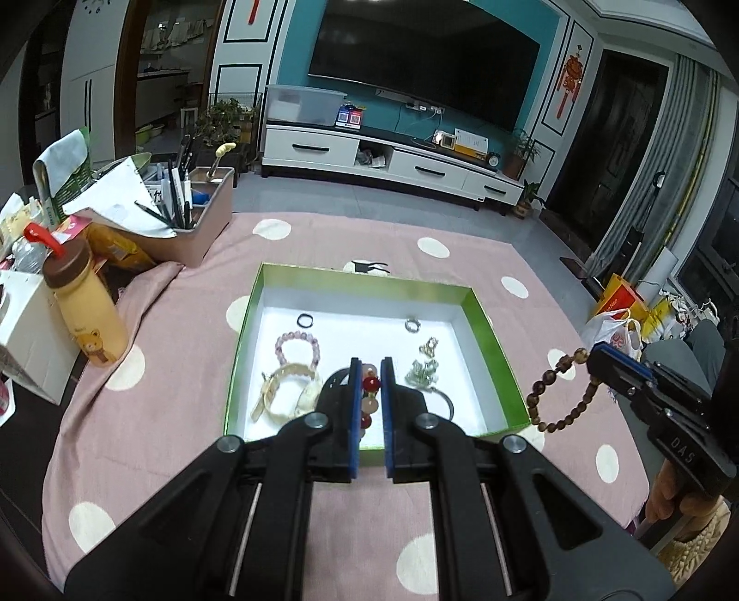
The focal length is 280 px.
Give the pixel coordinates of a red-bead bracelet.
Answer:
(371, 384)

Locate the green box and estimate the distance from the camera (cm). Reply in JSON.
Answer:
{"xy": [490, 342], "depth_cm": 31.3}

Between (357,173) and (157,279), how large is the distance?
166.5cm

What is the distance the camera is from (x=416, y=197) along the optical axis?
1988 mm

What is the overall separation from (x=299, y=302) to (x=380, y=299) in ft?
0.336

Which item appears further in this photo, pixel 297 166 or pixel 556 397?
pixel 297 166

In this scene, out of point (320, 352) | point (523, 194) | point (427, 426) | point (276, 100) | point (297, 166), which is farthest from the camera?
point (523, 194)

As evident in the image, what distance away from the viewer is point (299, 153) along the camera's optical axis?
1.595 meters

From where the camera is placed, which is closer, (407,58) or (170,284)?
(170,284)

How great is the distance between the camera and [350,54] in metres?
1.373

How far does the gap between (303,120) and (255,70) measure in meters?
0.576

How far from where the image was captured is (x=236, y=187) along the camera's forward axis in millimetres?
1506

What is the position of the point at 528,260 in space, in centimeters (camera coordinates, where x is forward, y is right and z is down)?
(171.4, 108.1, -21.9)

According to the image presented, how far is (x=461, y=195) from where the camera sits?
78.58 inches

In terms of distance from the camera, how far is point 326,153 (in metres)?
1.630

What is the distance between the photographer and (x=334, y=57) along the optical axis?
1371mm

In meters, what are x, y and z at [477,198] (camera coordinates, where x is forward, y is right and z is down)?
(2.028, 0.849, -0.744)

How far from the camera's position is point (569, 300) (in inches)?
58.59

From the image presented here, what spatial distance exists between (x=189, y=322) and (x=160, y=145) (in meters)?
2.884
